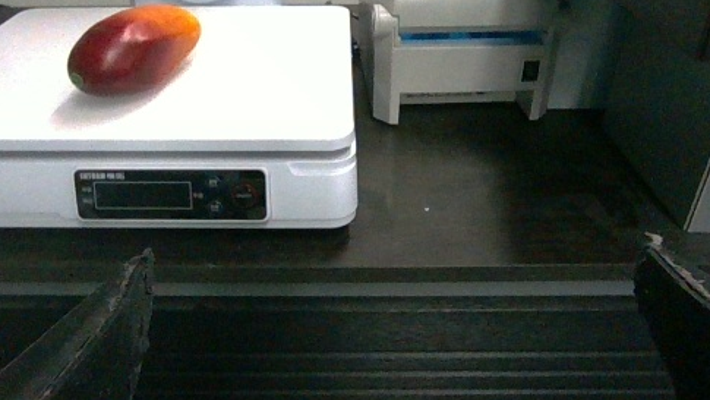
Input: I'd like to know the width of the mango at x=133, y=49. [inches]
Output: 2.5 inches
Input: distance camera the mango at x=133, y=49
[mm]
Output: 418 millimeters
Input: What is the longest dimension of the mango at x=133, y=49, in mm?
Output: 102 millimeters
